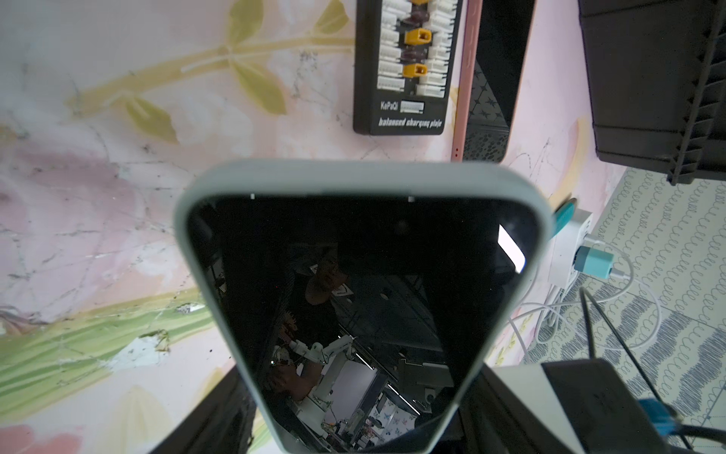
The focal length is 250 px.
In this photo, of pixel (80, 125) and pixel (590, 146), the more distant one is pixel (590, 146).
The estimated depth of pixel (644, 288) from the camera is 56 centimeters.
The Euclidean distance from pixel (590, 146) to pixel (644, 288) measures 38 centimeters.
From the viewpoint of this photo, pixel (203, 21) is 11 centimeters away.
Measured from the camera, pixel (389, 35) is 14 centimeters away.
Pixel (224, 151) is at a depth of 13 centimeters.
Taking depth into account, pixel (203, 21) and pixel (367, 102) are 8 centimeters apart.
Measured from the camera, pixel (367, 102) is 15 centimeters away.
